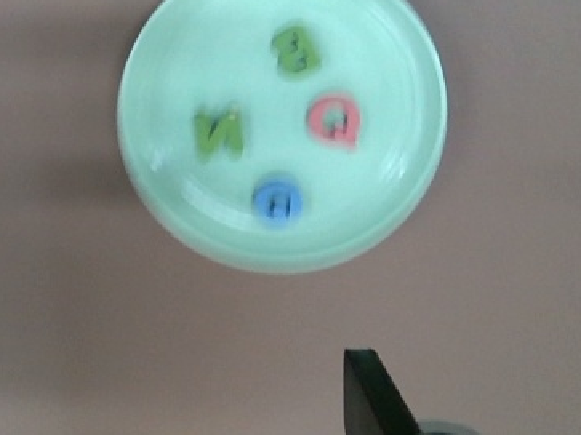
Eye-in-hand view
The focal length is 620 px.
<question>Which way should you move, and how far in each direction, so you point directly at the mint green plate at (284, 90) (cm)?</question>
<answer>right: 6.5 cm, up: 6.2 cm</answer>
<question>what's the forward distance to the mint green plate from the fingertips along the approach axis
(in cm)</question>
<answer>24.9 cm</answer>
